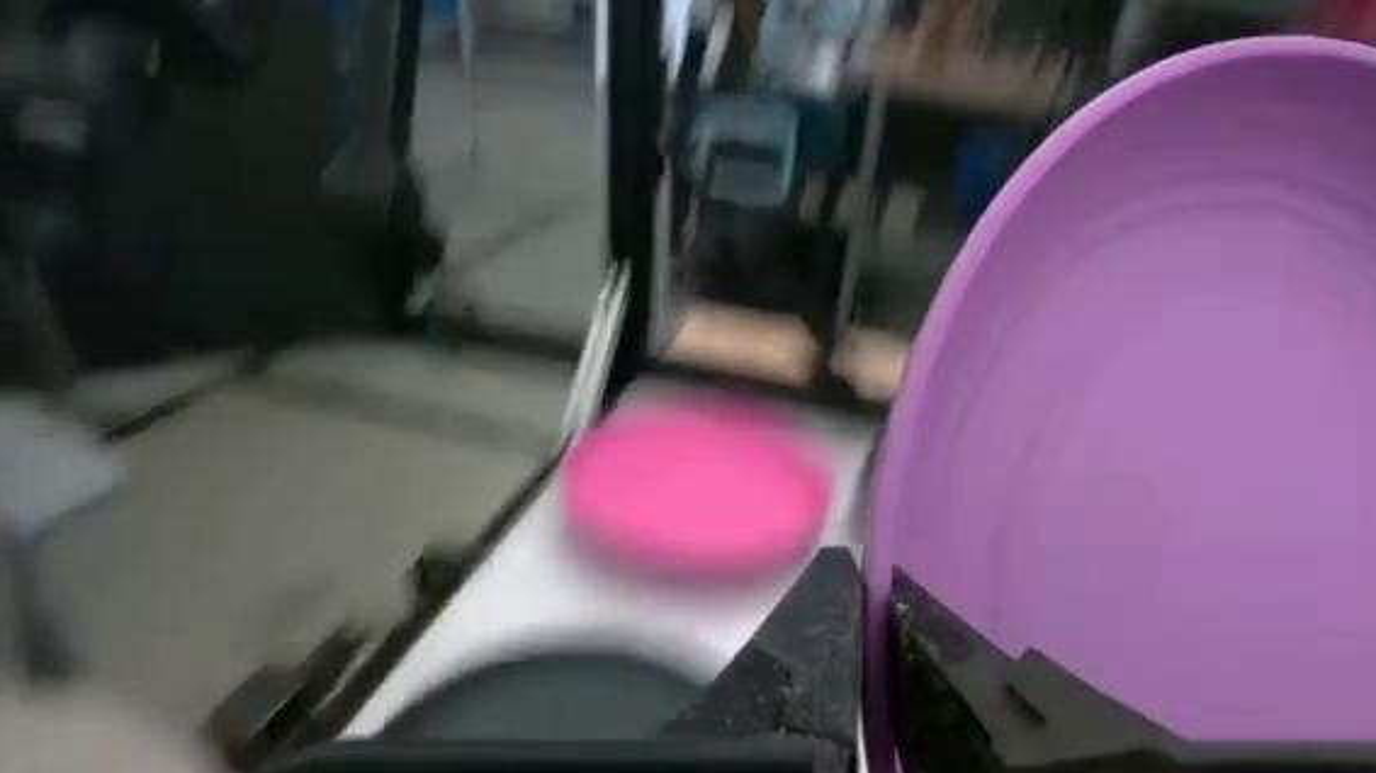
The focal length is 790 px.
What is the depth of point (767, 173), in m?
2.524
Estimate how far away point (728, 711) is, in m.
0.063
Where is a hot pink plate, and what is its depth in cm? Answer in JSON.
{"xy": [694, 482], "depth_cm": 58.5}
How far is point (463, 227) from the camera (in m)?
3.359
